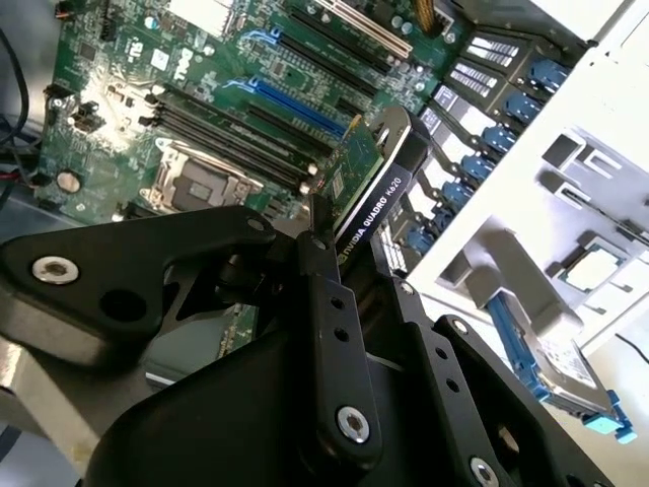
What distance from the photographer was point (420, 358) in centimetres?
8.8

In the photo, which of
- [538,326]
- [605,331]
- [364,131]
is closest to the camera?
[364,131]

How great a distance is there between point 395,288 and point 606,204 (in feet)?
1.311

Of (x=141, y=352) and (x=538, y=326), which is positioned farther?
(x=538, y=326)

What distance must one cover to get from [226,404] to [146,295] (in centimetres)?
2.3

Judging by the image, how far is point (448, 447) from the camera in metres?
0.067

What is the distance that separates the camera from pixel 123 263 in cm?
7.3

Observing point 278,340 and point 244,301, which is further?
point 244,301

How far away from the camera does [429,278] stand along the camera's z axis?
0.255 m

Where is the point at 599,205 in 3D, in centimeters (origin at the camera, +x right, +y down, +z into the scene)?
(28.3, -3.8, 40.7)

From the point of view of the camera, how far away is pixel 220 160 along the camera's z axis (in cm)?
36.6

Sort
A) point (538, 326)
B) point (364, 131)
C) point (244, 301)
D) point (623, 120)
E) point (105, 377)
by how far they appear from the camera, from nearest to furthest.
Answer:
point (105, 377), point (244, 301), point (364, 131), point (538, 326), point (623, 120)

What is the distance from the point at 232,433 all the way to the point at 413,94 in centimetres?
32.9

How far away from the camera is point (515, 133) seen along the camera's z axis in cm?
23.0

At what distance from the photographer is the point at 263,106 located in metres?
0.342

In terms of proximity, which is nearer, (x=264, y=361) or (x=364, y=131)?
(x=264, y=361)

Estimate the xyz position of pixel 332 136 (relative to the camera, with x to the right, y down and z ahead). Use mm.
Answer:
(8, -94, 356)

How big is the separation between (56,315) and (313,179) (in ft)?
1.041

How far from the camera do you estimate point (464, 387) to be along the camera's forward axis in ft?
0.276

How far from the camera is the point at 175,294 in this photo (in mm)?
89

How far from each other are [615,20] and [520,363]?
0.915 feet

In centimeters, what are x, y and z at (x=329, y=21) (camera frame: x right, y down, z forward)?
(0.4, -16.8, 30.4)

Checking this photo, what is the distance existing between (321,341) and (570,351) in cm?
42.9
